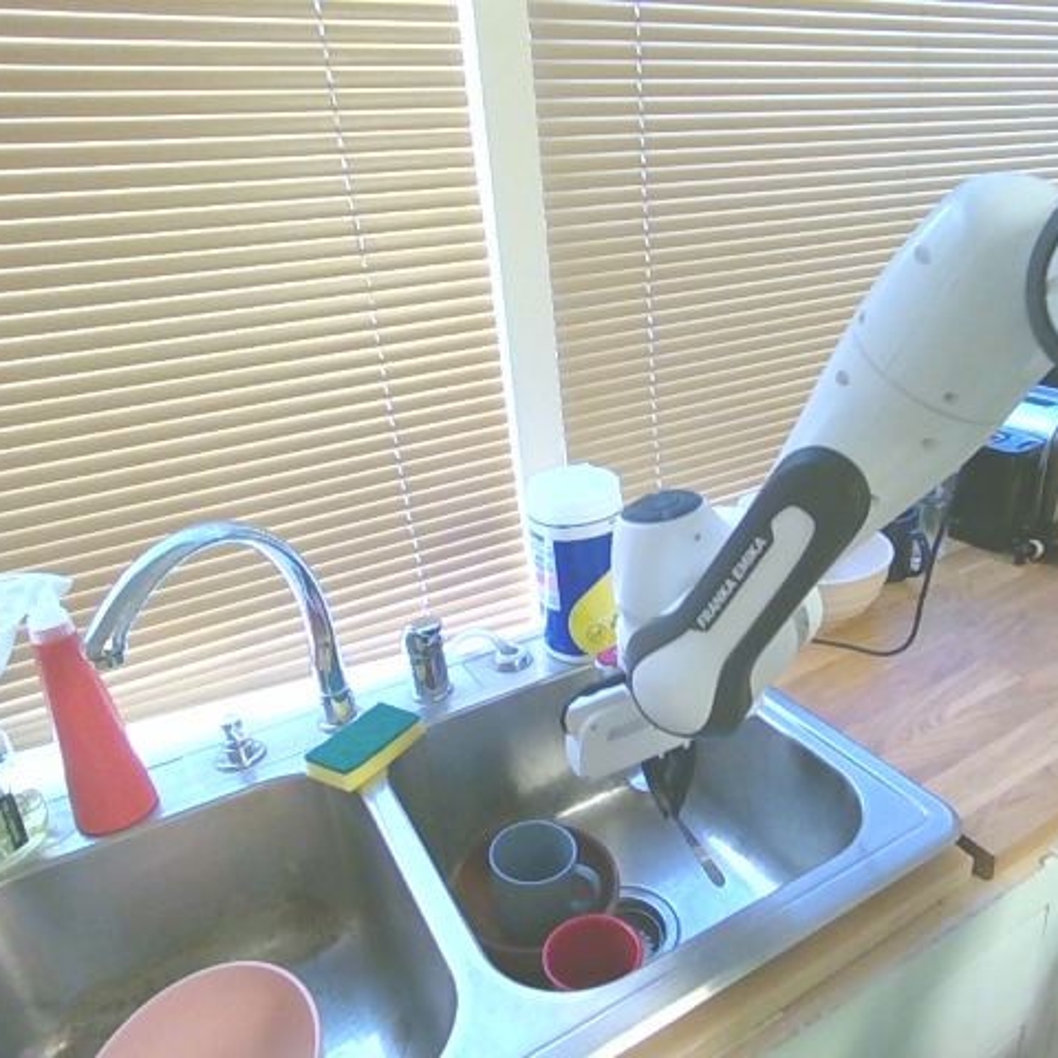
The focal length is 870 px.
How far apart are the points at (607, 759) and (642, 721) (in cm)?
4.6
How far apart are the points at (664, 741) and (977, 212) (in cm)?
52.8
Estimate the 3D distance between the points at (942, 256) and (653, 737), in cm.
49.7
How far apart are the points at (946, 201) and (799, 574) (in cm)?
22.1
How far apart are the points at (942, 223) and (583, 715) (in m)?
0.484
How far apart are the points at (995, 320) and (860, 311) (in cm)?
8.1
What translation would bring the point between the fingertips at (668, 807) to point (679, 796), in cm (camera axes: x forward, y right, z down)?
-1.8, 1.0, -1.7
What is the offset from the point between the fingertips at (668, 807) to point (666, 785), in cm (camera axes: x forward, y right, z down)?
-3.4, -0.4, -3.2
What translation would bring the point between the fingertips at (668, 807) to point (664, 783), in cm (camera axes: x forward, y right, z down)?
-3.7, -0.6, -3.5
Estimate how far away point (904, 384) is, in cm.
48.1
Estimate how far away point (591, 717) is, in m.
0.751
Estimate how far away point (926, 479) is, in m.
0.511
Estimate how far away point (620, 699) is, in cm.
76.5
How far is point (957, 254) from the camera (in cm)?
44.5
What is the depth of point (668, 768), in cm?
83.3
